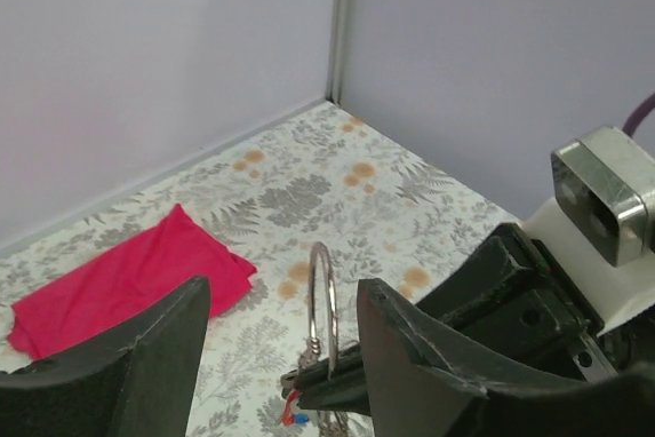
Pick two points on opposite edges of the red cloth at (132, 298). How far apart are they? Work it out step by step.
Physical span ≈ 30.5 cm
Endpoints: (34, 358), (222, 245)
Span in the image = √((222 - 34)² + (358 - 245)²) = 219 px
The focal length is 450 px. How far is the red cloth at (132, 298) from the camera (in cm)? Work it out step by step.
Distance = focal length · physical span / span in the image = 450 · 30.5 / 219 = 62.7 cm
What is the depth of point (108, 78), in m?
0.700
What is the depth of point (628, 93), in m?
0.624
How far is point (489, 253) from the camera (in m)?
0.198
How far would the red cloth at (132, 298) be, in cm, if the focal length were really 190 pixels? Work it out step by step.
Distance = focal length · physical span / span in the image = 190 · 30.5 / 219 = 26.5 cm
